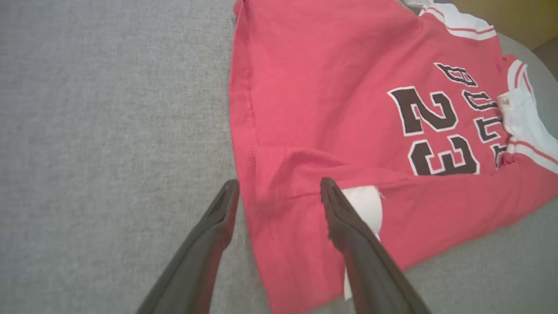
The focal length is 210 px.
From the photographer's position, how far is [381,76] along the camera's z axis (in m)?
0.186

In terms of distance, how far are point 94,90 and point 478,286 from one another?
31.7 cm

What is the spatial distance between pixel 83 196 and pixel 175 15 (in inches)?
5.71

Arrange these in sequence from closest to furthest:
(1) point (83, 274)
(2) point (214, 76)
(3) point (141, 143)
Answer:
(1) point (83, 274), (3) point (141, 143), (2) point (214, 76)

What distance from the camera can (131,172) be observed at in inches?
4.69

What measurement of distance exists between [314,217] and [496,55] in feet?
1.207

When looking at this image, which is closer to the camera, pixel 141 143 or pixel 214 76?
pixel 141 143

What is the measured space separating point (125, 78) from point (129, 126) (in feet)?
0.115

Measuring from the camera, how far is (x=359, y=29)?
177 mm

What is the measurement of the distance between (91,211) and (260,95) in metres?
0.122

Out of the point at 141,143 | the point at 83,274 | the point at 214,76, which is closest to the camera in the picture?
the point at 83,274

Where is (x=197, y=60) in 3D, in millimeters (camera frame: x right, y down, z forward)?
(-59, -76, 152)

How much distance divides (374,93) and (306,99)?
66mm

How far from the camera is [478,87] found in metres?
0.227

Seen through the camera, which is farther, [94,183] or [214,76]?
[214,76]

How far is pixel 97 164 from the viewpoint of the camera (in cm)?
11.6

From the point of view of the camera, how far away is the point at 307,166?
13.4 centimetres

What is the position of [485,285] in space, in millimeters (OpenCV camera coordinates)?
(173, 100, 168)

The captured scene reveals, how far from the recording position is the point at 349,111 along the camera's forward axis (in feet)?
0.549

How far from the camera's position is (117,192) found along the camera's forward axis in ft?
0.376

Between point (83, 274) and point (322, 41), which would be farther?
point (322, 41)

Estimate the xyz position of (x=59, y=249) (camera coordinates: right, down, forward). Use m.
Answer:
(-0.111, 0.042, 0.101)

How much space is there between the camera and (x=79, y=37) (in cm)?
13.7
